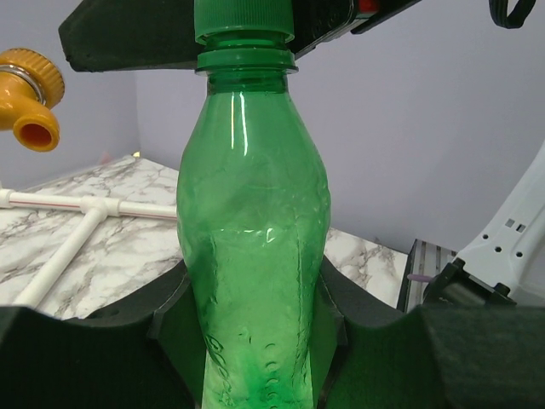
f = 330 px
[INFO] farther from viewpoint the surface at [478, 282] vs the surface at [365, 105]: the surface at [365, 105]
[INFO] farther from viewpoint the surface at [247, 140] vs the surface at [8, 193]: the surface at [8, 193]
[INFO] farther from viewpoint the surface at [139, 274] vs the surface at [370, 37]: the surface at [370, 37]
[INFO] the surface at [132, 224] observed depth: 612 millimeters
